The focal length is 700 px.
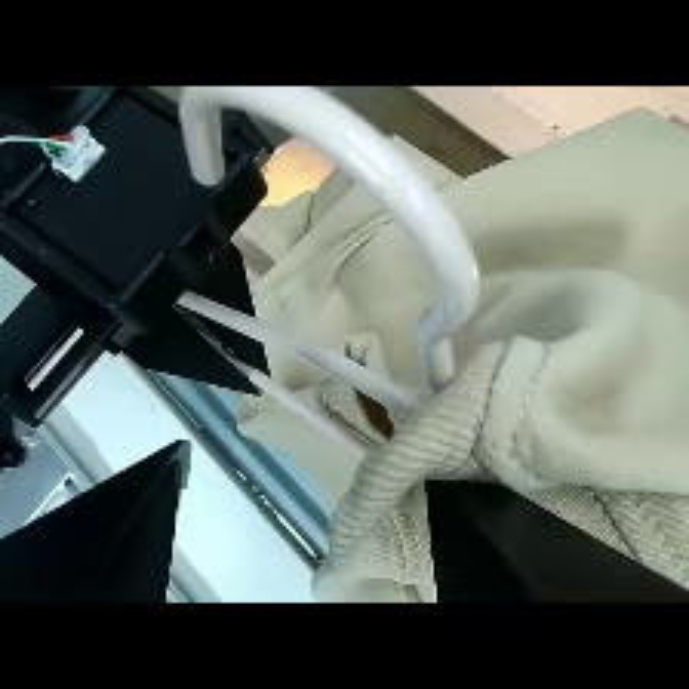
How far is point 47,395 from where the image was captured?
0.219 meters

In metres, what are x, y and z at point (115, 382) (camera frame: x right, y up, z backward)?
(-0.136, -0.001, -0.521)

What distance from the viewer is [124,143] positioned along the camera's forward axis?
7.50 inches

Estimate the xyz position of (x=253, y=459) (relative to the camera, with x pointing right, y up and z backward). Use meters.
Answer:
(-0.031, -0.053, -0.475)

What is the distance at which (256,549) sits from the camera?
47.2 cm

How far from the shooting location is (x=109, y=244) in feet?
0.614

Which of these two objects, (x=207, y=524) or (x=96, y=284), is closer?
(x=96, y=284)

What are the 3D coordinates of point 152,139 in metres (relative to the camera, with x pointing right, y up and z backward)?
(-0.039, 0.065, -0.189)

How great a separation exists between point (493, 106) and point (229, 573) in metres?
0.344

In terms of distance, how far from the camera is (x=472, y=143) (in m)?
0.434

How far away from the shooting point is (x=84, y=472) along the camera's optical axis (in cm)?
52.2

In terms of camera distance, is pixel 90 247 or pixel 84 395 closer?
pixel 90 247

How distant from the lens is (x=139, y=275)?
184 millimetres

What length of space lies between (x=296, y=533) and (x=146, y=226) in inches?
12.31

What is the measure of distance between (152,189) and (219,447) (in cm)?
31.5

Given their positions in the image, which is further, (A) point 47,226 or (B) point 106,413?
(B) point 106,413

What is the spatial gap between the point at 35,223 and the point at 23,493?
0.386 metres

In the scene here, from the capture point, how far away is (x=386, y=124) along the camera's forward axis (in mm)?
458

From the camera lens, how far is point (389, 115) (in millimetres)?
456

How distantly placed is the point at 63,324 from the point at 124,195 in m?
0.051

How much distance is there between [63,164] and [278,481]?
0.308m
